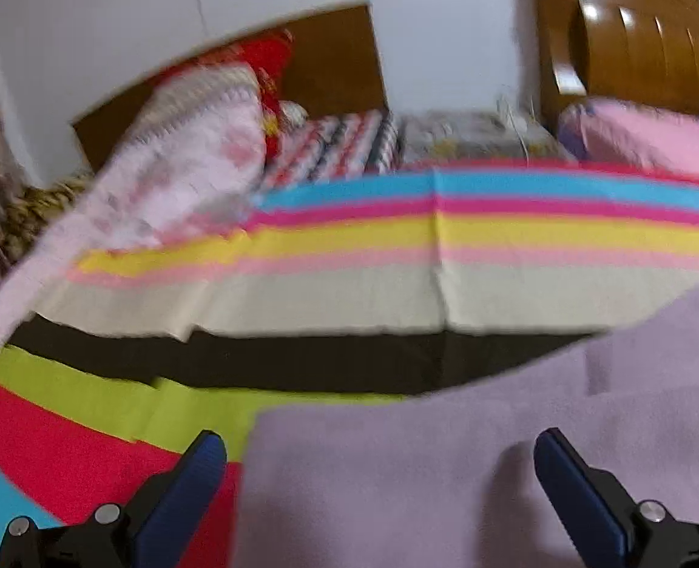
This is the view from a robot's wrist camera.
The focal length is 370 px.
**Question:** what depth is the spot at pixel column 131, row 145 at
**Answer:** 110.6 cm.

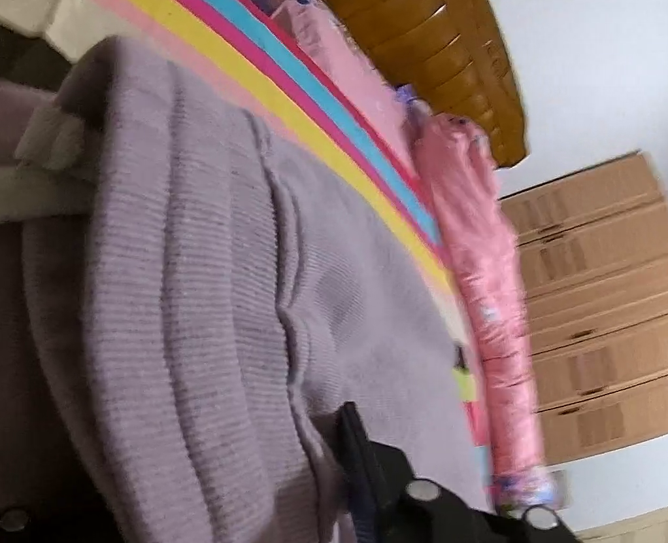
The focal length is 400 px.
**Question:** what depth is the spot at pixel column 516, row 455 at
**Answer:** 101.3 cm.

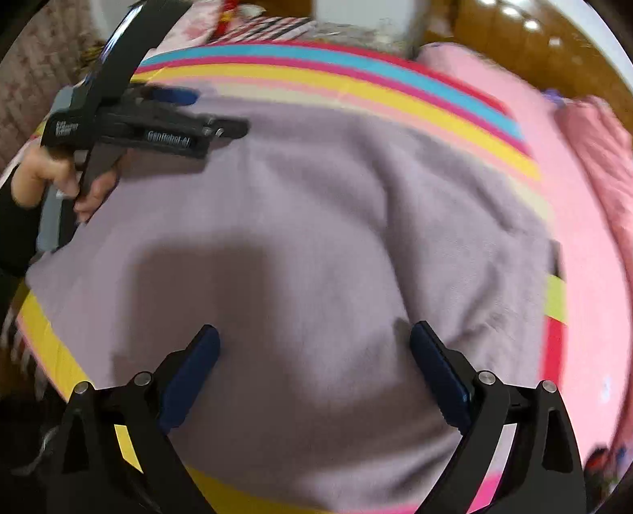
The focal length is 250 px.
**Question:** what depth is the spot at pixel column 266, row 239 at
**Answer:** 14.2 cm.

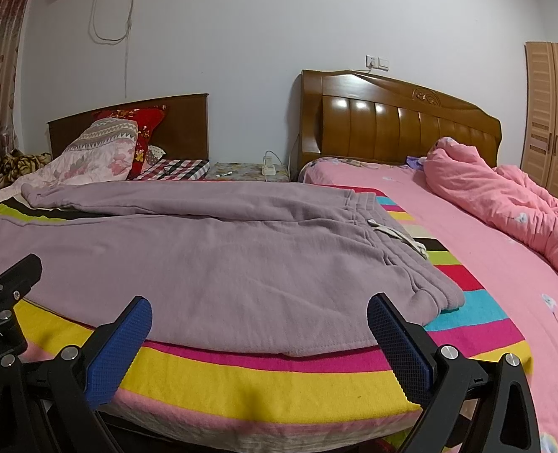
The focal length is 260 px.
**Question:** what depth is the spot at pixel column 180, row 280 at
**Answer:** 26.8 cm.

